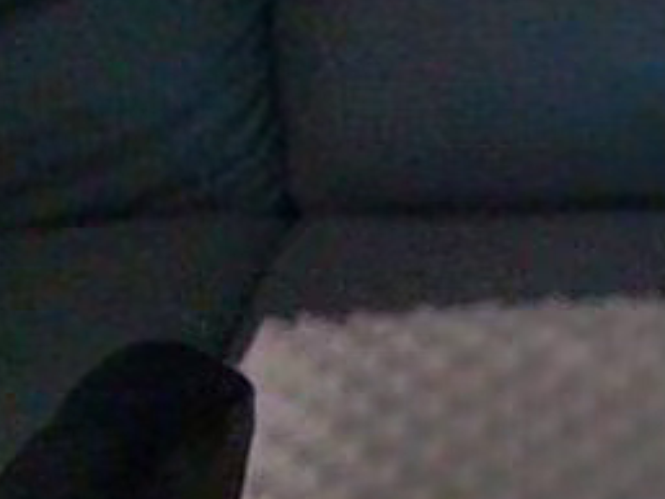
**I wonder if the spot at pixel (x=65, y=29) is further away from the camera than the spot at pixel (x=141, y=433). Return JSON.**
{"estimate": true}

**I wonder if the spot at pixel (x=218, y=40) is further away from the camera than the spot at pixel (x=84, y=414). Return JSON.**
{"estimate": true}

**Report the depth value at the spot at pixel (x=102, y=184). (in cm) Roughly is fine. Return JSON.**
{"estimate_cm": 68}

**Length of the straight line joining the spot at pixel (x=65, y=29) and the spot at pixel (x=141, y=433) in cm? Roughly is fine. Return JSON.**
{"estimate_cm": 62}

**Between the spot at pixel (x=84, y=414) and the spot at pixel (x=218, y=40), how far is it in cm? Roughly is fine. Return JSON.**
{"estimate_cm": 60}

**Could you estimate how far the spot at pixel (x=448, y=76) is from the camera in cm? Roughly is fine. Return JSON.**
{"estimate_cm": 63}

